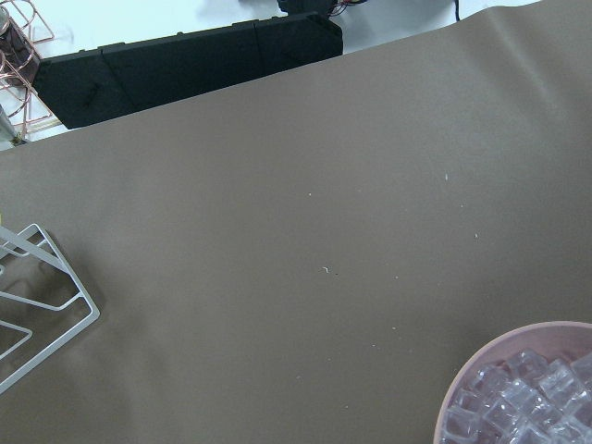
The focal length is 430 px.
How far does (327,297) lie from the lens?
41.9cm

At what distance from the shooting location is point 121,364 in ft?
1.34

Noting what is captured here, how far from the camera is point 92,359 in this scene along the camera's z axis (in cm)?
41.1

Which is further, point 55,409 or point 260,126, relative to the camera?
point 260,126

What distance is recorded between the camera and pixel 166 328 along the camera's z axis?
418 mm

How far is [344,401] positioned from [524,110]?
376mm

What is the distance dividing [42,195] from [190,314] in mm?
232

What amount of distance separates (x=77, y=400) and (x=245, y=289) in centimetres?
18.4

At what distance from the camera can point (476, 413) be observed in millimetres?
321

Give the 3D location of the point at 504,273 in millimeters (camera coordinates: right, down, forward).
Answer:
(201, 47, 416)

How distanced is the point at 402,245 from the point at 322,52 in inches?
11.08

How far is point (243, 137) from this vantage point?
19.76 inches

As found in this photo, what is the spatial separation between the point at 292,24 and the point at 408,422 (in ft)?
1.45

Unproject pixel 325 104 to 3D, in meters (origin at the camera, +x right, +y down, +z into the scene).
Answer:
(0.034, -0.142, 0.512)

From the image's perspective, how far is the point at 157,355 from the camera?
40.9 cm

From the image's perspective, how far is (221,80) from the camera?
0.56 meters

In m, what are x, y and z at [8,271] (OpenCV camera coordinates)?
(-0.304, 0.050, 0.452)

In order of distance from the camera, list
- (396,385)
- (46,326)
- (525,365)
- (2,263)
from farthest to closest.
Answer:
(2,263), (46,326), (396,385), (525,365)

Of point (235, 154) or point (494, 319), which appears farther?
point (235, 154)

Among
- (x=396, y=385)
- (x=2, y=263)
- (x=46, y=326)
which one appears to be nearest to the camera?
(x=396, y=385)

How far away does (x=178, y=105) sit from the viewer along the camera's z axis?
527 millimetres

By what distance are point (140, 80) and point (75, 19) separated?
0.33 meters
